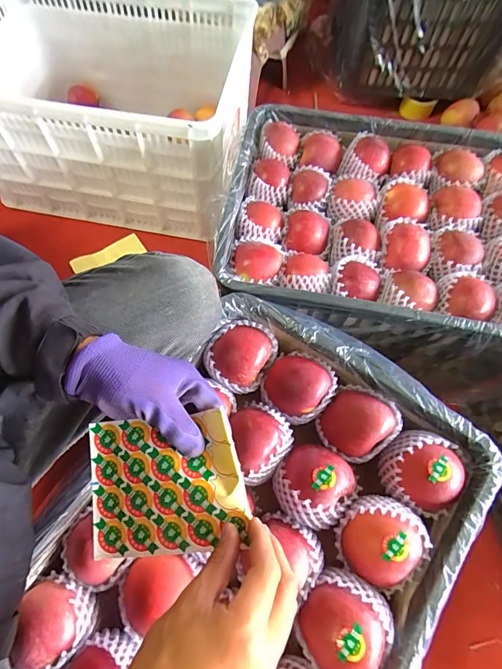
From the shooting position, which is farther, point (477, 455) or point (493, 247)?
point (493, 247)

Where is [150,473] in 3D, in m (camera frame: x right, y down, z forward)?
(-0.090, 0.122, 0.314)

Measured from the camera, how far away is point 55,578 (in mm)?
380

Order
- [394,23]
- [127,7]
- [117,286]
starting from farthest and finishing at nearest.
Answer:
1. [394,23]
2. [127,7]
3. [117,286]

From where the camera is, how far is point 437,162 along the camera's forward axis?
65.1 cm

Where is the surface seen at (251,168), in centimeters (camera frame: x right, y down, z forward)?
(-0.2, -27.4, 61.1)

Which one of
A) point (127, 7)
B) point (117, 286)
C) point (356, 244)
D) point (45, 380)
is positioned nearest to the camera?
point (45, 380)

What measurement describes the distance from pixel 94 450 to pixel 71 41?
39.43 inches

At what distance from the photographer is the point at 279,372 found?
471 mm

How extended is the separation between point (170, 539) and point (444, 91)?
1.285 metres

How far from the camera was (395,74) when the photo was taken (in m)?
0.986

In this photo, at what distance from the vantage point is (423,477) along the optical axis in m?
0.419

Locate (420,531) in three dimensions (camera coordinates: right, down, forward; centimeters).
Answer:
(17.7, 20.9, 40.2)

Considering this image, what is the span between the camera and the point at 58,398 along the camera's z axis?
305mm

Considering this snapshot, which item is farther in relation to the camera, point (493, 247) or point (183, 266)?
point (493, 247)

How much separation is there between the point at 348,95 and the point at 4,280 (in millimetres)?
1080

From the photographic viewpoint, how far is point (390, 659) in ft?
1.166

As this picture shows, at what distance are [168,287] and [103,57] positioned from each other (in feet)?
2.726

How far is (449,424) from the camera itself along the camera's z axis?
1.462 feet

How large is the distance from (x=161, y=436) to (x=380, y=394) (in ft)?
0.927

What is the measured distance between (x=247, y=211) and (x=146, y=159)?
0.271 meters

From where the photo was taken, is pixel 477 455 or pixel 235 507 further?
pixel 477 455

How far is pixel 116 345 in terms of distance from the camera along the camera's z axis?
30.3 cm
